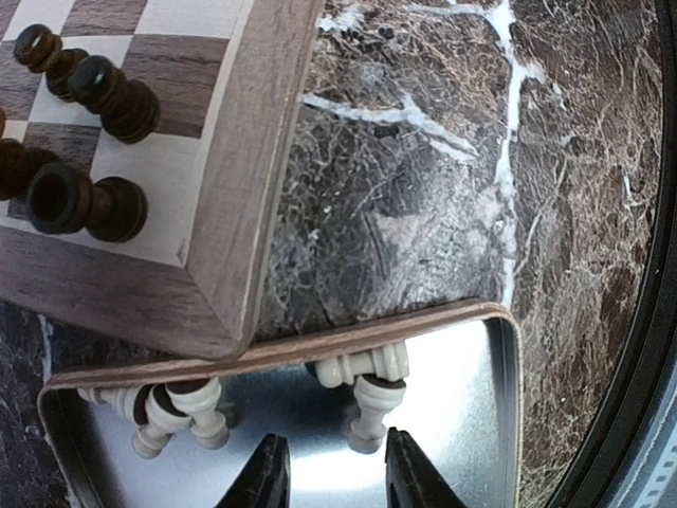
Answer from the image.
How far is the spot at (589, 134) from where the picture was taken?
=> The camera depth at the spot at (589, 134) is 12.4 centimeters.
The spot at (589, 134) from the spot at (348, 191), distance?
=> Going straight from the spot at (589, 134) to the spot at (348, 191) covers 11.2 centimeters.
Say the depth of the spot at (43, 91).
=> Relative to the camera, the spot at (43, 91) sits at a depth of 8.0 centimeters.
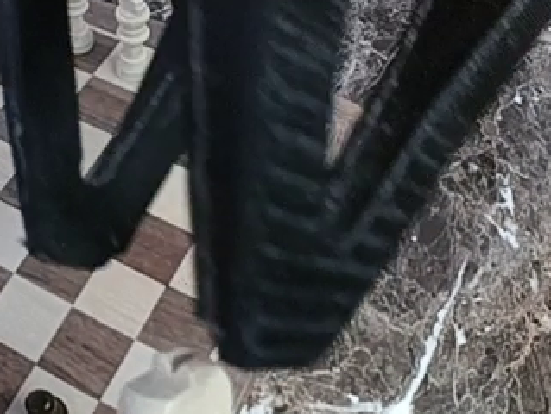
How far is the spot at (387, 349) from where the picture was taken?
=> The camera depth at the spot at (387, 349) is 28.7 centimeters.
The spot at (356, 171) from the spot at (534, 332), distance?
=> Going straight from the spot at (356, 171) to the spot at (534, 332) covers 29.0 centimeters.
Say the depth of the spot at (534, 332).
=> Relative to the camera, the spot at (534, 332) sits at a depth of 31.1 centimeters.
